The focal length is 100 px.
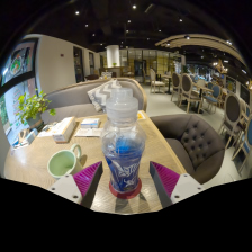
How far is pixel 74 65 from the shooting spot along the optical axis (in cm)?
278.1

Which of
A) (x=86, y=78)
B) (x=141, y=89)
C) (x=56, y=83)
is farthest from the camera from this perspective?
(x=86, y=78)

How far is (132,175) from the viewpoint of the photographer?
0.156m

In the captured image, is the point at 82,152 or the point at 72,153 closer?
the point at 72,153

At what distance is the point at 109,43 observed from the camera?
3.657 meters

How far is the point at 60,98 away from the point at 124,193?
1.688m

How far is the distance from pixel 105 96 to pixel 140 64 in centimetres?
540.4

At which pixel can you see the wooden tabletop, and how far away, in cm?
(155,141), 39.7 cm

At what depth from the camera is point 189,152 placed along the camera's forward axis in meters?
0.622

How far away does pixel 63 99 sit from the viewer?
4.387ft

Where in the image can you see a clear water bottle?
[121, 152]

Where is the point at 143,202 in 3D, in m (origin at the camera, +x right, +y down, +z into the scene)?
(0.044, 0.198, 0.193)

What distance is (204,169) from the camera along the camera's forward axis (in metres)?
0.381

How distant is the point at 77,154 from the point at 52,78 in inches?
95.16

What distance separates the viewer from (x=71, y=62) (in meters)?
2.444

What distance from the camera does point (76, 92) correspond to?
4.366 feet

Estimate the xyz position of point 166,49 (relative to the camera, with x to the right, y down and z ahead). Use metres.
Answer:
(2.494, -4.651, 4.268)

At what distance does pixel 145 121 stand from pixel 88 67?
5.038m

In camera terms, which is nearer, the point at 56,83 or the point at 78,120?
the point at 78,120
